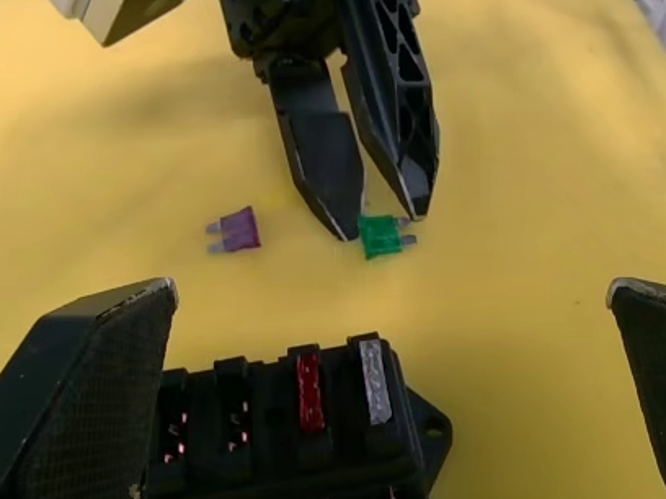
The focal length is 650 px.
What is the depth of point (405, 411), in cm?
14.4
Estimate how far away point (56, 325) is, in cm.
7.5
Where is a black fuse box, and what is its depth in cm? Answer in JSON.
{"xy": [289, 462], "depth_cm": 14.2}
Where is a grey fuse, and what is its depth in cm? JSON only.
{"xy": [372, 379], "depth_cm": 14.7}
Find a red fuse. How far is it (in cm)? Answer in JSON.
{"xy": [310, 390], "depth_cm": 14.7}
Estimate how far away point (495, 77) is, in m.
0.267
